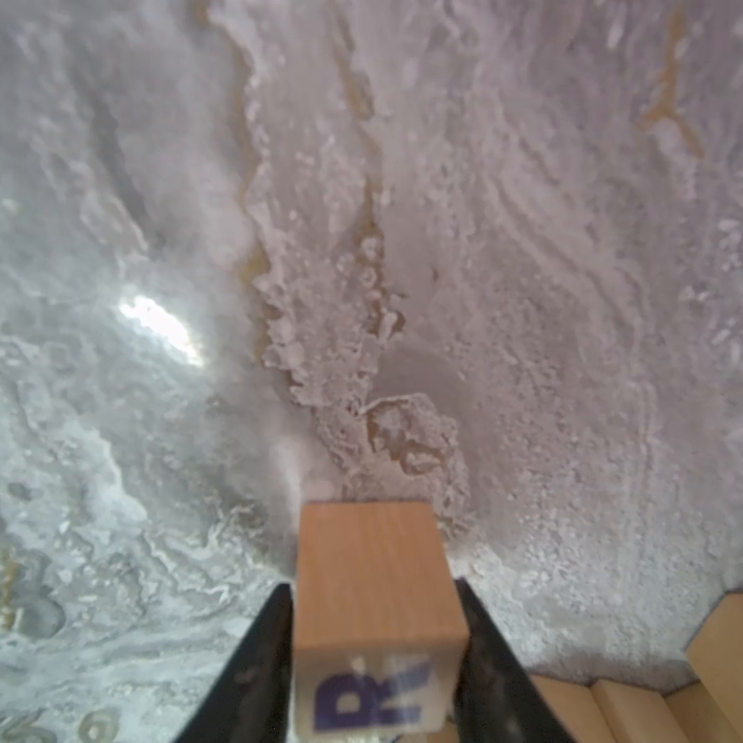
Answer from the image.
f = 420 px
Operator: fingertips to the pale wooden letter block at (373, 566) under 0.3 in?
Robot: No.
